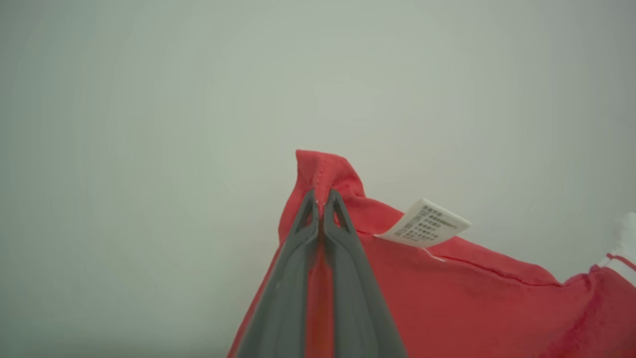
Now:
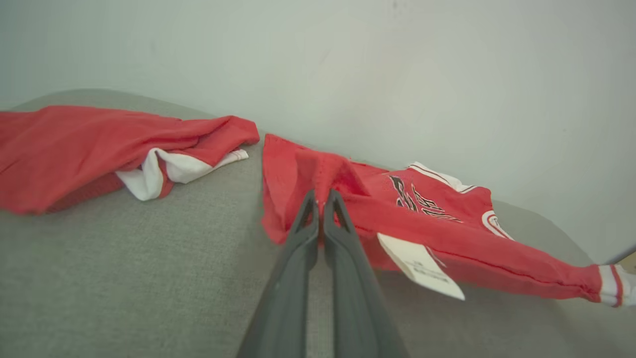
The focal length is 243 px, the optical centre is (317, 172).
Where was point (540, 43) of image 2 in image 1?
[556, 220]
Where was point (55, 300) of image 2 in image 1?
out of view
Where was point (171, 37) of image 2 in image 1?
[111, 282]
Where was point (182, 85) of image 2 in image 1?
[127, 327]
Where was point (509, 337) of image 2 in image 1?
out of view
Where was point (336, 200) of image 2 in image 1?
on the gripper
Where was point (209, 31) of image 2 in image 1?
[153, 273]
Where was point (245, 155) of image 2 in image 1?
out of view
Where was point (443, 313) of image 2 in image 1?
out of view
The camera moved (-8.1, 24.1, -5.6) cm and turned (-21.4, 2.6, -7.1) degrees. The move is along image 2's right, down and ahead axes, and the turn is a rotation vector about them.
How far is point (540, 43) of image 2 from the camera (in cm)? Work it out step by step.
Match in image 1: (556, 220)
Lens distortion: too large to triangulate
Estimated depth ≈ 46.9 cm
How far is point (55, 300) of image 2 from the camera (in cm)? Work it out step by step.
Match in image 1: out of view, so can't triangulate
Estimated depth ≈ 14.2 cm
